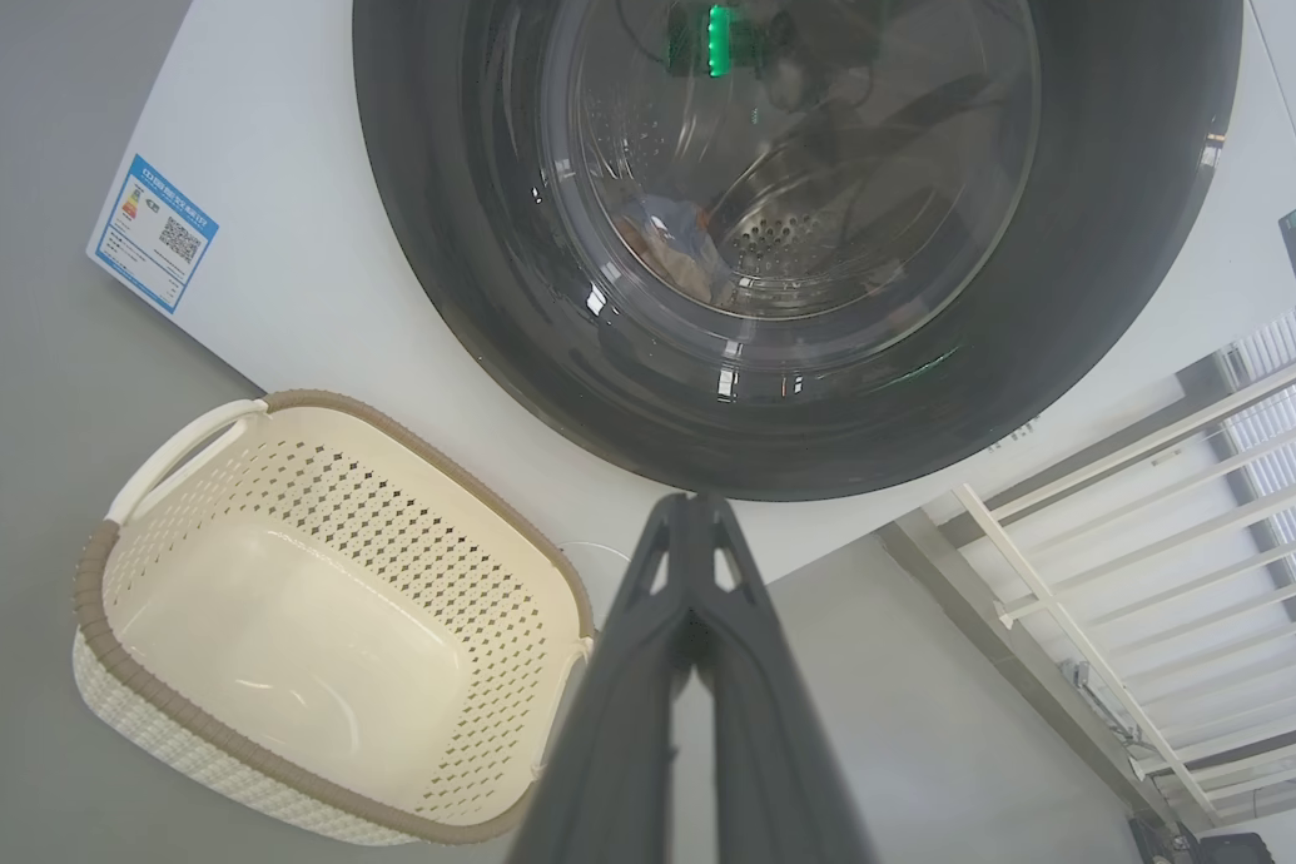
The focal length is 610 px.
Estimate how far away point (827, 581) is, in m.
1.249
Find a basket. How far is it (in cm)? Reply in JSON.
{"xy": [333, 640], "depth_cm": 48.1}
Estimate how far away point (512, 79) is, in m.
0.349
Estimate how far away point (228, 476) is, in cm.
41.5
